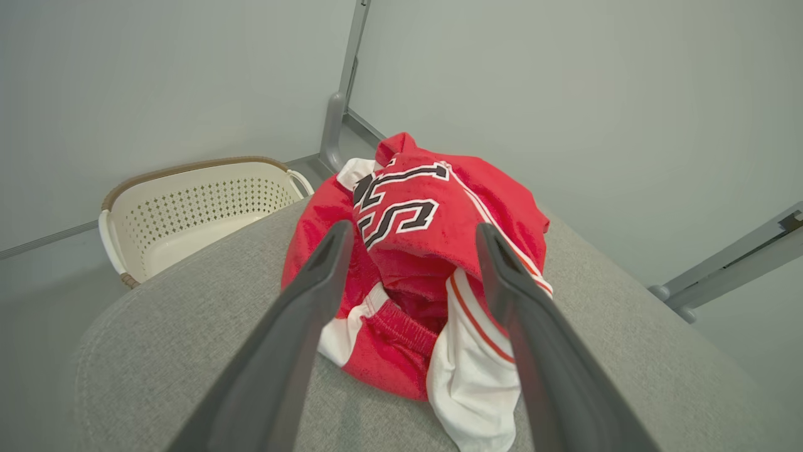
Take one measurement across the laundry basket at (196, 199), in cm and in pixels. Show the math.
True size ≈ 30.7 cm
Edges: (104, 248), (272, 159)
Size in pixels = √((272 - 104)² + (248 - 159)²) = 190 px
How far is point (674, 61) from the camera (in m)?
0.489
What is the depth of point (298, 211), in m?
0.309
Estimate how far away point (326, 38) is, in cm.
55.5
